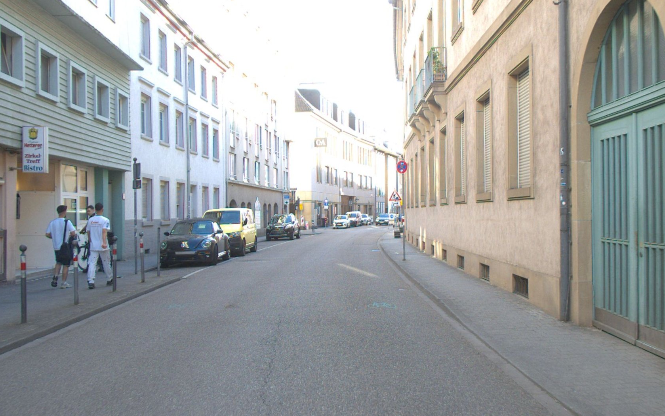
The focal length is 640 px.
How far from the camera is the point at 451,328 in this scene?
8.94 meters

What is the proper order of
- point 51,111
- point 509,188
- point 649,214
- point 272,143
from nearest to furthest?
point 649,214 < point 509,188 < point 51,111 < point 272,143

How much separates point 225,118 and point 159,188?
12473 mm

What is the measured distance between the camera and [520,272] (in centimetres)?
1141

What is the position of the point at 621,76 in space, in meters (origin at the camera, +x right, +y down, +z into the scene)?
(3.62, -1.57, 8.04)

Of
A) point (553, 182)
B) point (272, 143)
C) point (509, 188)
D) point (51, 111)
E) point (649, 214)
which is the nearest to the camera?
point (649, 214)

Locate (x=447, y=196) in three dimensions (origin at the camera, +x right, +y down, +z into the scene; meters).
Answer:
(3.64, -0.34, 20.27)

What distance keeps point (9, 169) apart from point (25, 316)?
5.70 m

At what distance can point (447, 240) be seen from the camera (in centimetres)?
1936

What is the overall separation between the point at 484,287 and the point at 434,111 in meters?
8.90

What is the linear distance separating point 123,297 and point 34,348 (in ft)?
14.1

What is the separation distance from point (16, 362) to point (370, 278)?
386 inches

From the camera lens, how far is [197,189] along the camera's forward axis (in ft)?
105

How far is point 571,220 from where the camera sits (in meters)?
9.10

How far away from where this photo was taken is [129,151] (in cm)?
2212

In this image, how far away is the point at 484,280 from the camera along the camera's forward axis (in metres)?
13.9

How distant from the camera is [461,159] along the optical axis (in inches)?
690

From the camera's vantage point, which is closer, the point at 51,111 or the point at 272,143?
the point at 51,111

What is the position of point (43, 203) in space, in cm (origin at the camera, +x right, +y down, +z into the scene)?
(-789, -13, 1744)

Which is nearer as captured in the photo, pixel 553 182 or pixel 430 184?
pixel 553 182

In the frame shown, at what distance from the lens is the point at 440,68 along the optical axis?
1897cm

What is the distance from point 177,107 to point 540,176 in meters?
21.6

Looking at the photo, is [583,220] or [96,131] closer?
[583,220]
